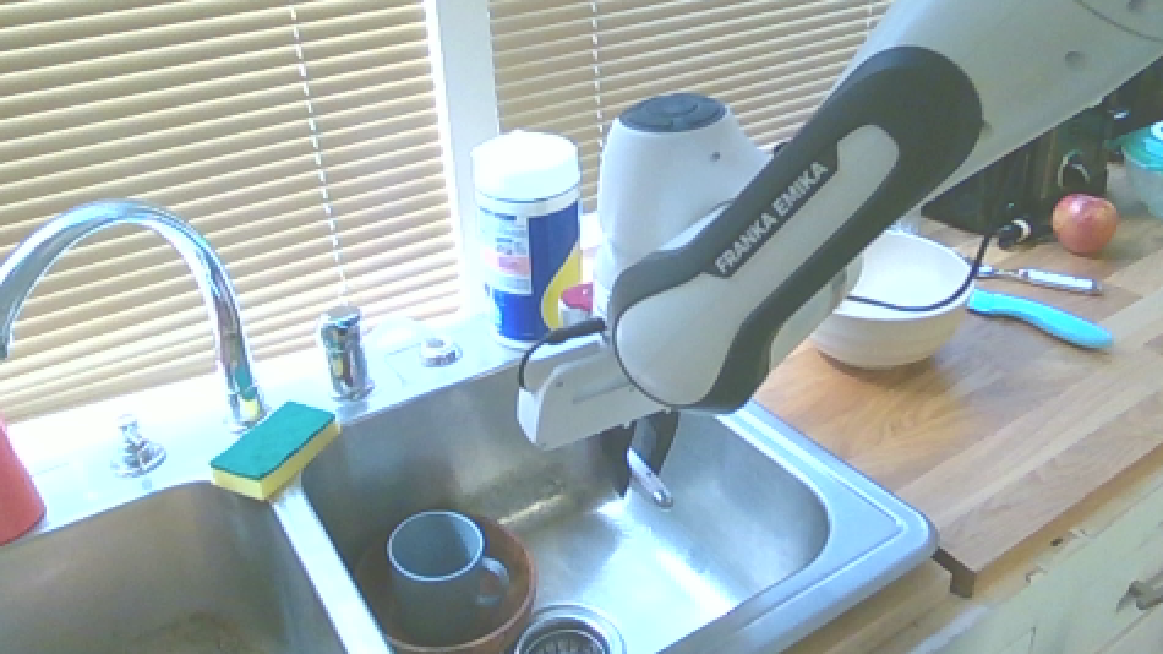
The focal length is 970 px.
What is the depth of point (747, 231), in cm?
48.6
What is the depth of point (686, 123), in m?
0.61
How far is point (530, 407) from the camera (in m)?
0.70
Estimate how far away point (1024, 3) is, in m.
0.41
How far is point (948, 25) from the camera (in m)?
0.43
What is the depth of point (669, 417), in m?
0.77
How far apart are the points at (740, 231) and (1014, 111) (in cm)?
13.7
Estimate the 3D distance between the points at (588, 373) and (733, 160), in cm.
19.3
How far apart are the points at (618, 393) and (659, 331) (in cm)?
20.0
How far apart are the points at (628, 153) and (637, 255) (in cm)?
7.1
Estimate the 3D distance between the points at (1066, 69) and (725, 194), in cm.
22.7
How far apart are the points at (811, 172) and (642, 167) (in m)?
0.17
